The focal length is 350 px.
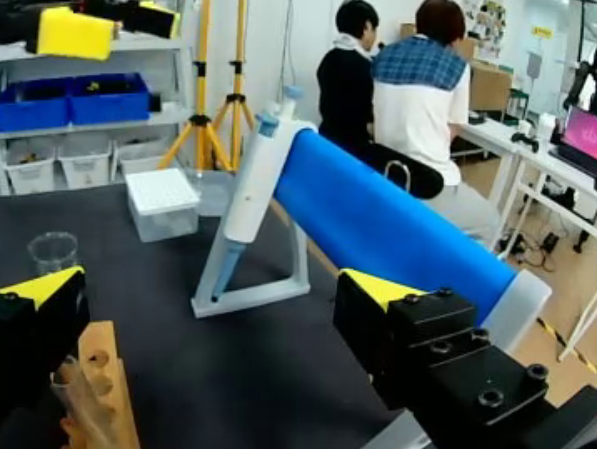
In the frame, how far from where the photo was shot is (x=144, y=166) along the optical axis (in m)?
1.936

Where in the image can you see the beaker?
(55,252)

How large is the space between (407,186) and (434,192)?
97 mm

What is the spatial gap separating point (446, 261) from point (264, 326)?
1.023ft

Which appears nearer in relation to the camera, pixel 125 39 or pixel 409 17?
pixel 125 39

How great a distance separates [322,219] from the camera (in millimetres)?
262

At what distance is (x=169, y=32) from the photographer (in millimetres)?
224

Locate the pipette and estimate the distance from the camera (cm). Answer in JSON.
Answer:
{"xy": [247, 187], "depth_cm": 29.6}

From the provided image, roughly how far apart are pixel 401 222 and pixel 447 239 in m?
0.034

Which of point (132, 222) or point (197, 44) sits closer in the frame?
point (132, 222)

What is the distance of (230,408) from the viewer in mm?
339

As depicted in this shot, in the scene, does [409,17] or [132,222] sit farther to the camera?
[409,17]

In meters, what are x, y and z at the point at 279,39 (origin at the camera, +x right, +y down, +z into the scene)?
(-0.098, -1.353, 2.349)

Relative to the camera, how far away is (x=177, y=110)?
1793 millimetres

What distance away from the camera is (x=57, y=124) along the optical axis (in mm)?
1389

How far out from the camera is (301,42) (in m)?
2.465

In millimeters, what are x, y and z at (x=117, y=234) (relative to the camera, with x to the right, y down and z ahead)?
(-299, 26, 538)

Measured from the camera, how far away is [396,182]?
1192mm

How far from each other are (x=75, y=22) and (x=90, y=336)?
0.897ft

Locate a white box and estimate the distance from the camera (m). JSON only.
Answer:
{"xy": [162, 204], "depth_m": 0.524}
